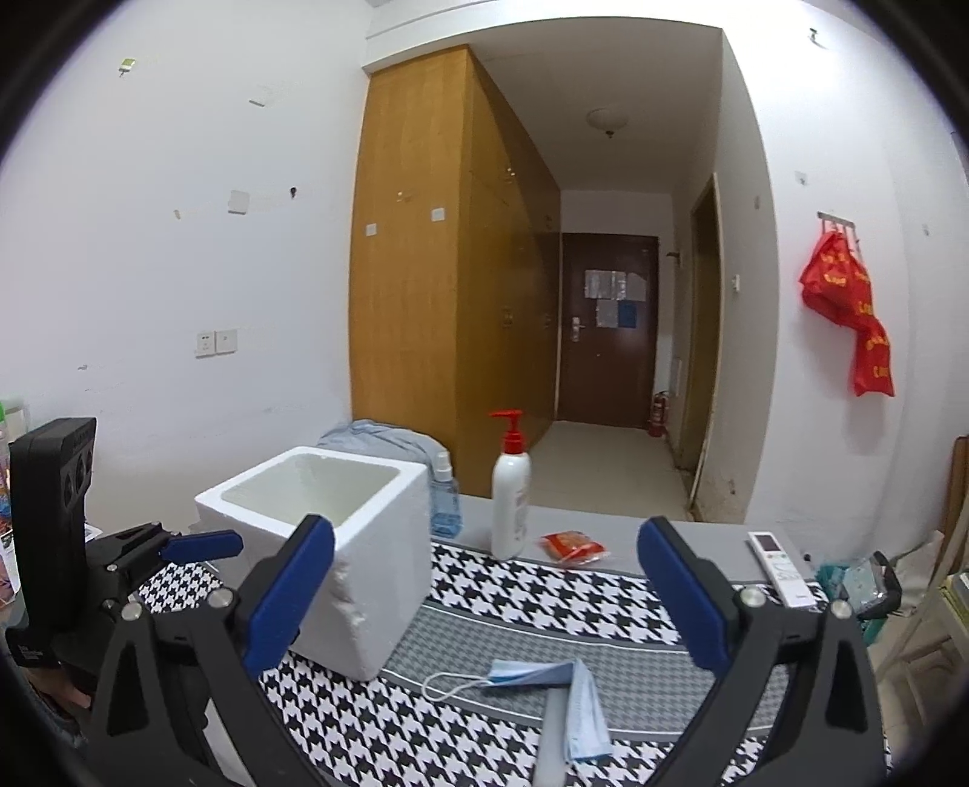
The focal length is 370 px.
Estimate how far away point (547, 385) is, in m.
3.48
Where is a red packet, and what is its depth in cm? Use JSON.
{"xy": [573, 545], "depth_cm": 46.0}
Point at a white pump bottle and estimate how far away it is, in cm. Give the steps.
Location: (510, 491)
Endpoints: (491, 484), (529, 484)
Size in pixels = 529 - 491 = 38 px
Real size ~ 4.8 cm
Distance from the camera = focal length * real size / size in pixels = 370 * 4.8 / 38 = 46.7 cm
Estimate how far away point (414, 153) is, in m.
1.40
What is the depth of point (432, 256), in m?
1.48
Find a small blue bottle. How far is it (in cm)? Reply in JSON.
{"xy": [444, 497], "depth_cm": 52.1}
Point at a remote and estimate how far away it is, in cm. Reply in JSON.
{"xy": [782, 566], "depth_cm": 35.3}
